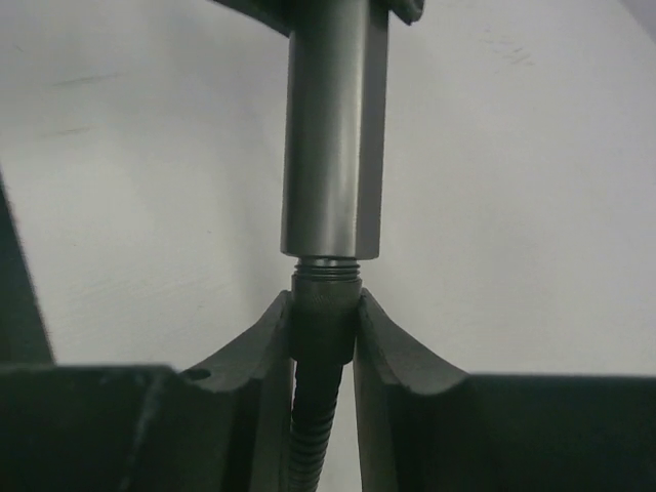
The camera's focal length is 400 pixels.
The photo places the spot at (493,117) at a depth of 14.8 in.
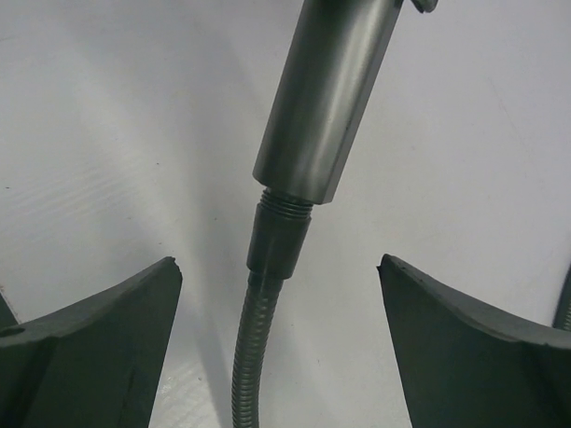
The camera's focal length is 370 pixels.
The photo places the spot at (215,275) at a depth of 9.1 in.
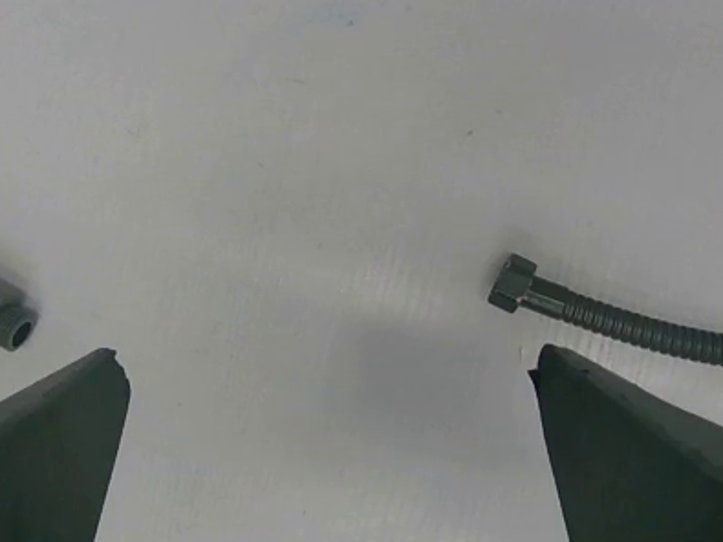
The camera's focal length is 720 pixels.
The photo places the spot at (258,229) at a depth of 13.3 in.
